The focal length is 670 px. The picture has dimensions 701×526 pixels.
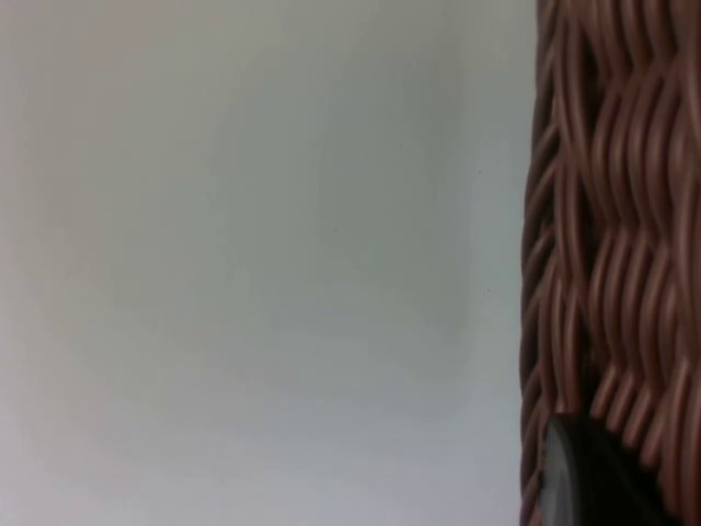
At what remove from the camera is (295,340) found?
34.1 cm

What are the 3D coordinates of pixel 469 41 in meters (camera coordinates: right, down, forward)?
(0.063, -0.129, 0.373)

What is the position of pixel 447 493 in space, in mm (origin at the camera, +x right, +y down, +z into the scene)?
(52, 122, 377)

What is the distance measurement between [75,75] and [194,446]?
0.585 feet

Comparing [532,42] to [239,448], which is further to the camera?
[532,42]

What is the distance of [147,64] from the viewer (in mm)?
310

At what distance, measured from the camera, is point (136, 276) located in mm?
311

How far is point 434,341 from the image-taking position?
1.216ft

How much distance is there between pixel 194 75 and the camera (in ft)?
1.044

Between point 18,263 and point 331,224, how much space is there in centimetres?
14.5

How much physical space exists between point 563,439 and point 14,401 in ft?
0.825

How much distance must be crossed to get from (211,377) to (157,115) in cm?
12.6

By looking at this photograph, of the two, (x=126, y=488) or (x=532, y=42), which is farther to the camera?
(x=532, y=42)

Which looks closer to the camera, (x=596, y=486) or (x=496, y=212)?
(x=596, y=486)

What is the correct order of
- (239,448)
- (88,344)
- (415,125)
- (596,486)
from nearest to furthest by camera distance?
(596,486) < (88,344) < (239,448) < (415,125)

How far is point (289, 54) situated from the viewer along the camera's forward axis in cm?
33.5

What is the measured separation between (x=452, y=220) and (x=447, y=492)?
0.497 ft

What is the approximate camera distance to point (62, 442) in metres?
0.302

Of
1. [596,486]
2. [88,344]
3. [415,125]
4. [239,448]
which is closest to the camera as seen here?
[596,486]

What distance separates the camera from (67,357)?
11.87 inches

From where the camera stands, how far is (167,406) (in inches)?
12.52

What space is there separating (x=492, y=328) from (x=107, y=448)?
211 mm

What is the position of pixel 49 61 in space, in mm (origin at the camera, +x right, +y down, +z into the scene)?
(-133, -93, 295)
